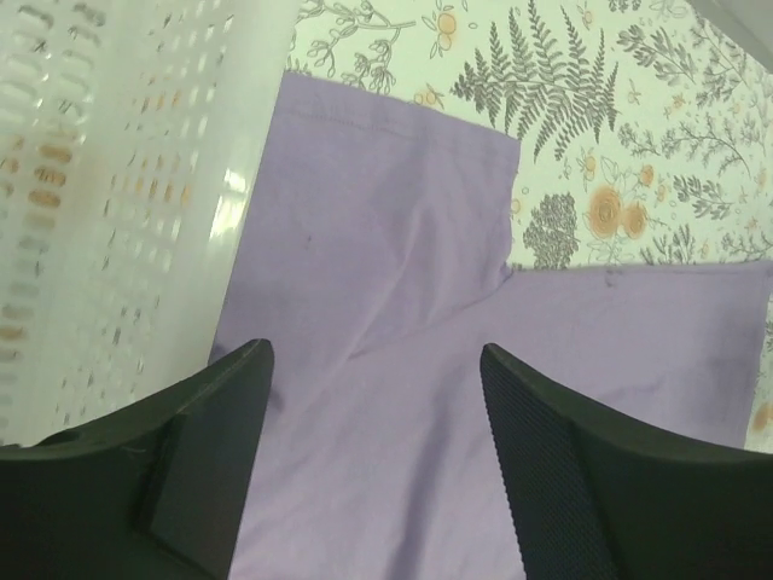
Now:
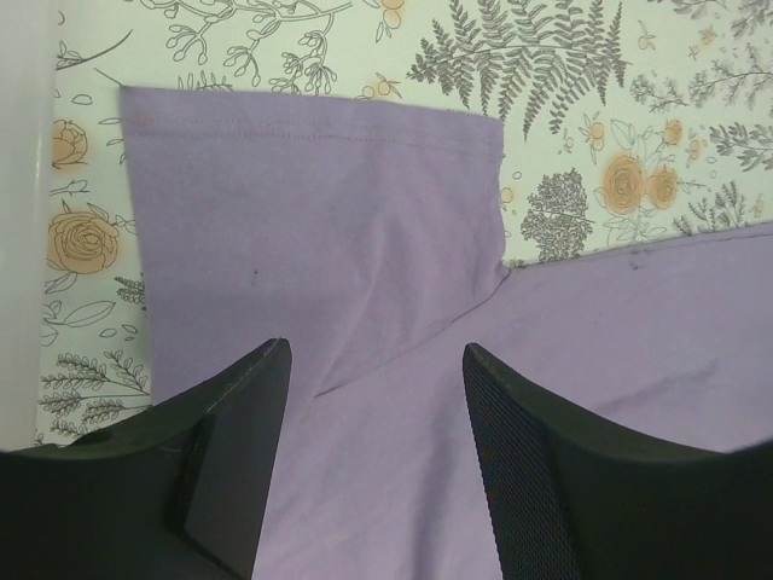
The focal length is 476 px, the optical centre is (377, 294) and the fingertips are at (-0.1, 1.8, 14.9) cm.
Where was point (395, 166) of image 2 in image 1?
[433, 165]
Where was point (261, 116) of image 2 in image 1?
[332, 103]
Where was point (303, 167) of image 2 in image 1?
[360, 153]
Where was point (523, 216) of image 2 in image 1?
[526, 227]
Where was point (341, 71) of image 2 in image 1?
[400, 77]
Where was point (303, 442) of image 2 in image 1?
[325, 401]
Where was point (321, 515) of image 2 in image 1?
[331, 472]
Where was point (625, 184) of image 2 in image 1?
[606, 212]
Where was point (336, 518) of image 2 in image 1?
[343, 477]
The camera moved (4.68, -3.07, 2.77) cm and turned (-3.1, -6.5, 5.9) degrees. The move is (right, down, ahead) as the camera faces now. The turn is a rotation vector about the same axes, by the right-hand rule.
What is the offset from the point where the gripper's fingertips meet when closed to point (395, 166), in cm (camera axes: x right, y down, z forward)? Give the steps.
In image 1: (433, 165)
Lens distortion: small
Without the rotation = (433, 165) rotated by (3.1, 6.5, -5.9) degrees = (475, 126)
Disparity in x = 475 - 395 = 80 px
Pixels from centre = 475 - 377 = 98 px
Depth = (focal length * move right - pixels from centre * move ahead) / disparity = (476 * 4.68 - 98 * 2.77) / 80 = (2227.68 - 271.46) / 80 = 1956.22 / 80 = 24.5 cm
Right of the camera = (x - centre x) * depth / focal length = (395 - 377) * 24.5 / 476 = 0.9 cm
Down from the camera = (y - centre y) * depth / focal length = (166 - 294) * 24.5 / 476 = -6.6 cm
Offset = (right, down, depth) - fingertips = (0.9, -6.6, 24.5) - (-0.1, 1.8, 14.9) = (1.0, -8.4, 9.6) cm
If I closed now, would that point be between the fingertips? no
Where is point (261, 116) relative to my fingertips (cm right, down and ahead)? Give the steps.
In image 1: (332, 103)
Lens distortion: small
Without the rotation = (332, 103) rotated by (3.1, 6.5, -5.9) degrees = (365, 77)
Disparity in x = 365 - 261 = 104 px
Pixels from centre = 365 - 377 = -12 px
Depth = (focal length * move right - pixels from centre * move ahead) / disparity = (476 * 4.68 - (-12) * 2.77) / 104 = (2227.68 - (-33.24)) / 104 = 2260.92 / 104 = 21.7 cm
Right of the camera = (x - centre x) * depth / focal length = (261 - 377) * 21.7 / 476 = -5.3 cm
Down from the camera = (y - centre y) * depth / focal length = (116 - 294) * 21.7 / 476 = -8.1 cm
Offset = (right, down, depth) - fingertips = (-5.3, -8.1, 21.7) - (-0.1, 1.8, 14.9) = (-5.2, -9.9, 6.8) cm
If I closed now, would that point be between the fingertips? no
